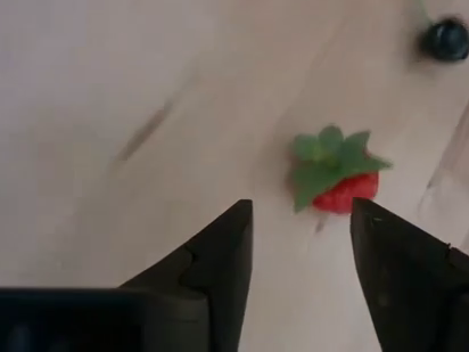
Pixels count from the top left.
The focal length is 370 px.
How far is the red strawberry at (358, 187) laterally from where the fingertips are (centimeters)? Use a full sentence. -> The arm's lateral step to align the jaws with the red strawberry at (358, 187) is 3.0 cm right.
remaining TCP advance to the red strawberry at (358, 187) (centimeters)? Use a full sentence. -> The forward distance from the fingertips along the gripper's axis to the red strawberry at (358, 187) is 3.9 cm.
